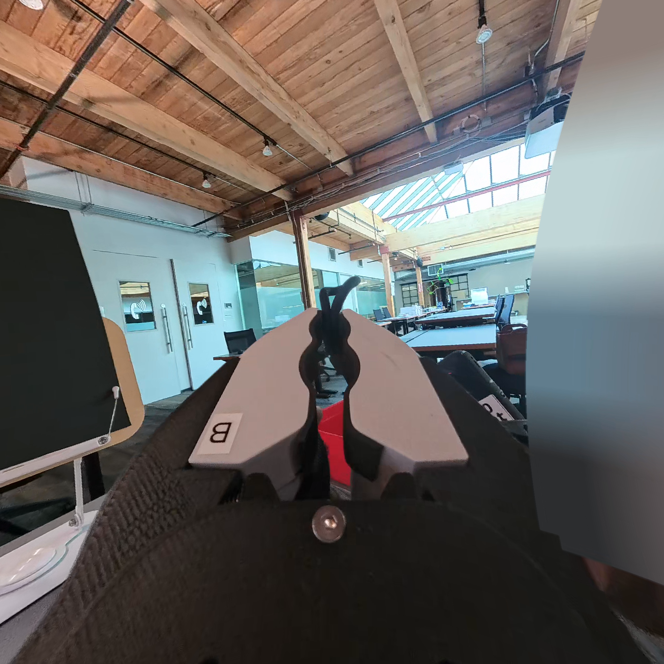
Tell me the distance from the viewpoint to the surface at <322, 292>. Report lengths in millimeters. The depth of the surface at <322, 292> is 135 mm.
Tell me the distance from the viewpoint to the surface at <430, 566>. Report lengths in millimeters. The depth of the surface at <430, 566> is 44 mm.
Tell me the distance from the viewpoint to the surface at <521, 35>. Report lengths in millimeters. The depth of the surface at <521, 35> is 2634 mm.
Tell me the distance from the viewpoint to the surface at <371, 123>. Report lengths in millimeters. The depth of the surface at <371, 123> is 3632 mm.
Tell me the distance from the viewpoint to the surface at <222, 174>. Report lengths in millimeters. The depth of the surface at <222, 174> is 4413 mm.
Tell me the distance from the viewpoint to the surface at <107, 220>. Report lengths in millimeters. The depth of the surface at <107, 220> is 4165 mm.
